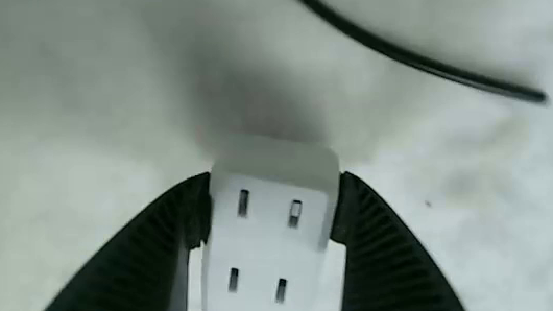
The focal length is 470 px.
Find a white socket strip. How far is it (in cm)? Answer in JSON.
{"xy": [267, 256], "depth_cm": 12.6}
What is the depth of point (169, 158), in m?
0.141
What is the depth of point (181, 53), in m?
0.128
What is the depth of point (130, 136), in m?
0.138
